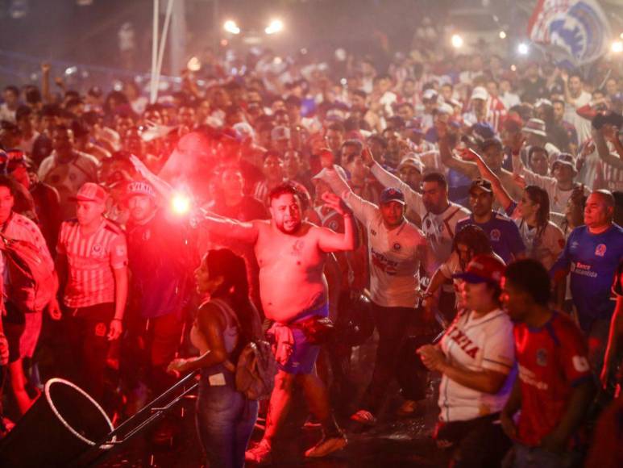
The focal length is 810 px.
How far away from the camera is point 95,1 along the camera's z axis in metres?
34.0

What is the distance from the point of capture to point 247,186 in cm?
1068

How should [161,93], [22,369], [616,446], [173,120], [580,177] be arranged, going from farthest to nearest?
[161,93] > [173,120] > [580,177] > [22,369] > [616,446]

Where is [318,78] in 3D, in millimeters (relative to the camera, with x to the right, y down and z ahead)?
(176, -3772, 19781)

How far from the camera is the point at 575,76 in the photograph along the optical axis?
15.9 m

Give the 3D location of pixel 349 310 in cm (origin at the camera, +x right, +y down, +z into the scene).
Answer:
(37, 75, 800)

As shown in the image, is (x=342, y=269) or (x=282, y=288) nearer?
(x=282, y=288)

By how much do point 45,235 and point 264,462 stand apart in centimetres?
424

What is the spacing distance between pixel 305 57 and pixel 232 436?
1033 inches

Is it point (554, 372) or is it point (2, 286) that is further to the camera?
point (2, 286)

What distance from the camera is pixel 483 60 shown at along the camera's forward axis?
22.0 meters

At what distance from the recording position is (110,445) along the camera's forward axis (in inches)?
228

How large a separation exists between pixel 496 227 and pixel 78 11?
99.3 ft

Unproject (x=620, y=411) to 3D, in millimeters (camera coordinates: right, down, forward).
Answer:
(1534, 879, 4043)

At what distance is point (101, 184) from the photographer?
10188 millimetres

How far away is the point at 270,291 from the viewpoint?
679cm

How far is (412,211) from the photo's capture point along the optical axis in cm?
941

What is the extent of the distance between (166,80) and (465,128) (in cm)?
1423

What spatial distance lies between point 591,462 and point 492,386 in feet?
2.29

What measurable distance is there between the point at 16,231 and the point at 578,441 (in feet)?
16.6

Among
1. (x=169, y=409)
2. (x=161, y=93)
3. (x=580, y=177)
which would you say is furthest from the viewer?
(x=161, y=93)

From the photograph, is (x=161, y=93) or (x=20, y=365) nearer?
(x=20, y=365)

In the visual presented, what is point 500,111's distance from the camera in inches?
646
